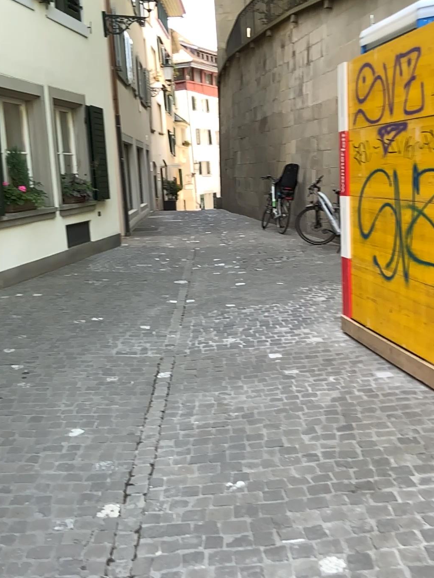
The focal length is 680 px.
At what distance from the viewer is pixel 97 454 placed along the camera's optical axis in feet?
11.7

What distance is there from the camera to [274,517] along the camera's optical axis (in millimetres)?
2821

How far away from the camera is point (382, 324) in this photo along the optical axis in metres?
4.83

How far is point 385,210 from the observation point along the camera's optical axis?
465cm

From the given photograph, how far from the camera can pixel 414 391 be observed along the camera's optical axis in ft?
13.6

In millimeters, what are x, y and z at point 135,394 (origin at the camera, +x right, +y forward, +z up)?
(-547, 4516, -707)

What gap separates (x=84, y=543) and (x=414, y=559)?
1292 mm

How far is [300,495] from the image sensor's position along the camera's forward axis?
2988 mm

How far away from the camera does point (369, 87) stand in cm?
458

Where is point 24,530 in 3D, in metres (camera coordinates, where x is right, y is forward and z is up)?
(-0.81, 2.83, -1.02)

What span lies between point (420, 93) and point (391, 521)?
2438 mm

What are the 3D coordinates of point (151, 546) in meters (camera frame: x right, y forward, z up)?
(-0.26, 2.69, -1.03)

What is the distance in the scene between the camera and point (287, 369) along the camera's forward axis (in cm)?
483

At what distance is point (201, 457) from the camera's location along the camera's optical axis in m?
3.47

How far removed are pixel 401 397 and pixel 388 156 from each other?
1.61 meters
